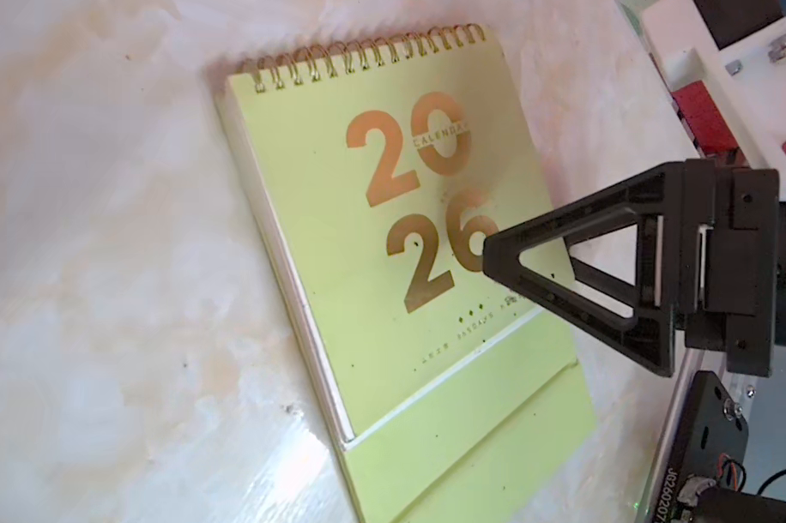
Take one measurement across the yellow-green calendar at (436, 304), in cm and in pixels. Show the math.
Physical size ≈ 21.9 cm
Opposite edges: (347, 42), (509, 516)
Size in pixels = √((509 - 347)² + (516 - 42)²) = 501 px
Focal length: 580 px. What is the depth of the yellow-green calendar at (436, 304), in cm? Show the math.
Depth = focal length × physical size / size in pixels = 580 × 21.9 / 501 = 25.4 cm
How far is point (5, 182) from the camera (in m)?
0.173
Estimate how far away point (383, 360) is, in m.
0.235
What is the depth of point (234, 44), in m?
0.224
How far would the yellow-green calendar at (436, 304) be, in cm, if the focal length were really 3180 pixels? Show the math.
Depth = focal length × physical size / size in pixels = 3180 × 21.9 / 501 = 139.0 cm
